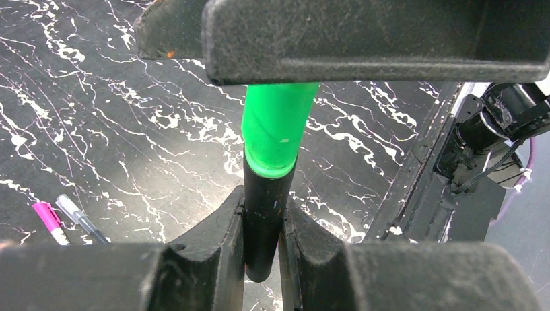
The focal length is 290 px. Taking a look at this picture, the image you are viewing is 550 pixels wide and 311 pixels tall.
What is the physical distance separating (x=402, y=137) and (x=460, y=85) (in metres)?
0.201

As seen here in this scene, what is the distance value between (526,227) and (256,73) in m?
0.577

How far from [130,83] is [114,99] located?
0.123 ft

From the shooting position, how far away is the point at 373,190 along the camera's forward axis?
1.426 ft

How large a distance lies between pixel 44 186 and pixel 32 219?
43mm

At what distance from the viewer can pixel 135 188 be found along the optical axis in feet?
1.223

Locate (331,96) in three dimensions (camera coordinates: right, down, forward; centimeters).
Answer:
(9.6, -10.0, 50.0)

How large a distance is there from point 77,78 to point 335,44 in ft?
1.630

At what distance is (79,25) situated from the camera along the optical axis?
474mm

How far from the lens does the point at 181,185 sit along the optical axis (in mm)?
386

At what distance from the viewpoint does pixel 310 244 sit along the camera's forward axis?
0.077 m

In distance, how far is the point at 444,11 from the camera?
66 mm

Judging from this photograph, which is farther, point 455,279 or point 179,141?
point 179,141

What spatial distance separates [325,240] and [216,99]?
406 mm

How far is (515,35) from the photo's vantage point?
0.231 ft

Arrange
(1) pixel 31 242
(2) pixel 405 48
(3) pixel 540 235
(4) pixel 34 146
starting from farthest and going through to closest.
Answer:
(3) pixel 540 235 → (4) pixel 34 146 → (1) pixel 31 242 → (2) pixel 405 48

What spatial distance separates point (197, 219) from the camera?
0.363 meters

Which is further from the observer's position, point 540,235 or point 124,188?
point 540,235

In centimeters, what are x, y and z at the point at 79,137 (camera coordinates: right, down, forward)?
(-26.8, -2.4, 38.9)

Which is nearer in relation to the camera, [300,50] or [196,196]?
[300,50]

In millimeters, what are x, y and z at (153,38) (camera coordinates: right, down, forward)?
(-42, -41, 99)

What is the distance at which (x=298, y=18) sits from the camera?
0.048 meters

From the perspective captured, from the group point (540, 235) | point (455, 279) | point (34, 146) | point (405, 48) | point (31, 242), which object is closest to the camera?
point (455, 279)
